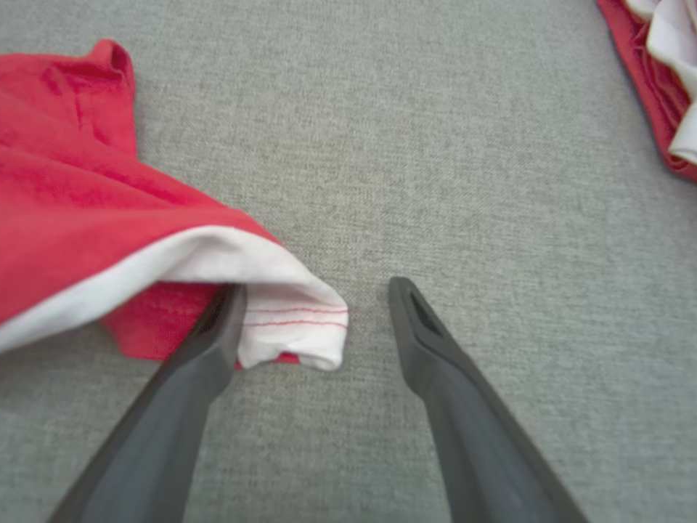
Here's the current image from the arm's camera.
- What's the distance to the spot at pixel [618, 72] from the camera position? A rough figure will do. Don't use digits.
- Eighteen centimetres
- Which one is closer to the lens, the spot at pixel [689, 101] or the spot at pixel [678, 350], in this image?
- The spot at pixel [678, 350]
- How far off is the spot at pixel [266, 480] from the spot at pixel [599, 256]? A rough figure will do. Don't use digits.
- Twelve centimetres
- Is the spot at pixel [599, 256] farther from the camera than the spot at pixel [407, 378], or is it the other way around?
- The spot at pixel [599, 256]
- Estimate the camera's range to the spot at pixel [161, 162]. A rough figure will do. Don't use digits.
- Eleven centimetres
